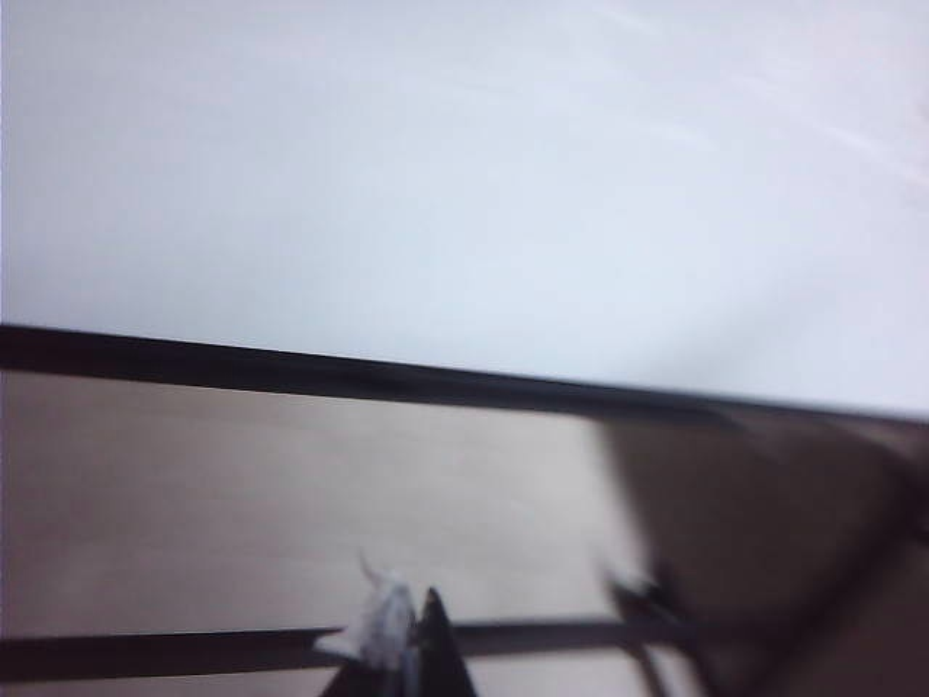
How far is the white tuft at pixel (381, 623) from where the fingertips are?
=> The fingertips are 1.0 centimetres from the white tuft at pixel (381, 623).
